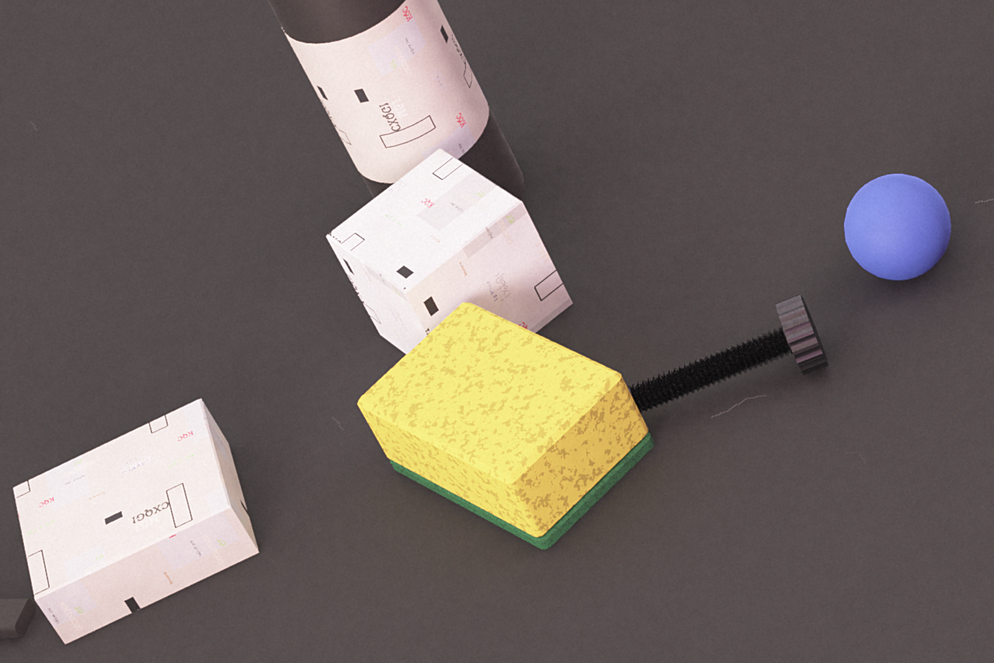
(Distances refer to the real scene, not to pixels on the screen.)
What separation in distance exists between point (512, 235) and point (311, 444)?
0.117m

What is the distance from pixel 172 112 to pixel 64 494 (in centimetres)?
27.6

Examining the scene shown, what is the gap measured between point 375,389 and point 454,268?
5.7 cm

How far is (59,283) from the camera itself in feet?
4.961

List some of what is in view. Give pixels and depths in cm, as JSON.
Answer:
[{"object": "bolt", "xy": [740, 358], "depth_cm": 128.0}]

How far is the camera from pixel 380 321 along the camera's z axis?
138.3 cm

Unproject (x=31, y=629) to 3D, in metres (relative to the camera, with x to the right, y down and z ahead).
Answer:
(-0.182, 0.116, 1.348)

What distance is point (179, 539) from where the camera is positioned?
131.6 centimetres

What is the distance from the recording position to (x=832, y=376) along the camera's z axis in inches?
50.36

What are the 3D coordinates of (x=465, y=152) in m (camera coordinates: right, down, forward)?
(-0.013, -0.072, 1.398)

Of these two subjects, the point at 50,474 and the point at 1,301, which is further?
the point at 1,301

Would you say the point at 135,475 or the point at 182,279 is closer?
the point at 135,475

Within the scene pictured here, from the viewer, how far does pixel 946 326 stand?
1.276 m

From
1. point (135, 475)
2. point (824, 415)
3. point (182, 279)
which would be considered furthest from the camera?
point (182, 279)

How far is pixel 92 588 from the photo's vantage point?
4.332 ft

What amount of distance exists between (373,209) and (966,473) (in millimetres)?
279

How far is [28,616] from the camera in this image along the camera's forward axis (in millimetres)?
1350

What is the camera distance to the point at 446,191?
135.5cm
